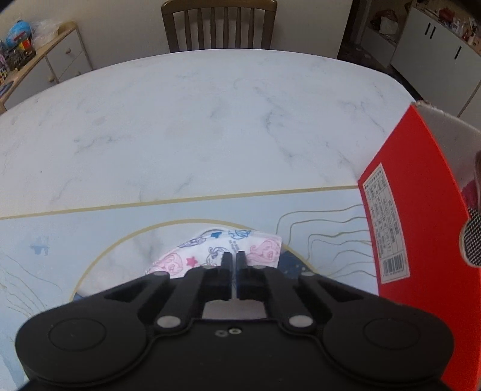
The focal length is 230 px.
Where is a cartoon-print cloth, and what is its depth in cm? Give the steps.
Pixel: (206, 249)
Edges: (160, 257), (281, 244)
Span in the image = sqrt((281 - 160)^2 + (257 - 244)^2) = 122 px
Physical span: about 9.7 cm
Depth = focal length * physical span / span in the image = 230 * 9.7 / 122 = 18.3 cm
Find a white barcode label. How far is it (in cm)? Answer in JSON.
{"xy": [384, 217], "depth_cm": 16.0}
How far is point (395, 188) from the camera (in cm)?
14.4
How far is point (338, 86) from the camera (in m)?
0.286
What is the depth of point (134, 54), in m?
0.796
